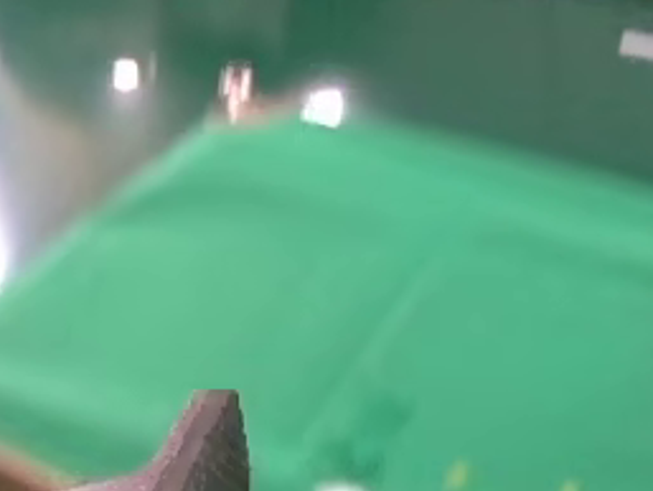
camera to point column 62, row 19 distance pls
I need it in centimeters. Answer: 304.8 cm
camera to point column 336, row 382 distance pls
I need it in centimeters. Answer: 67.2 cm
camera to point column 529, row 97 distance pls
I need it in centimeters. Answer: 272.1 cm
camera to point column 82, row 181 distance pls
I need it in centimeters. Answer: 242.5 cm
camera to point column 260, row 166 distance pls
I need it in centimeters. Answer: 87.4 cm
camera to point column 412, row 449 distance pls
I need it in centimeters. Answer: 62.5 cm
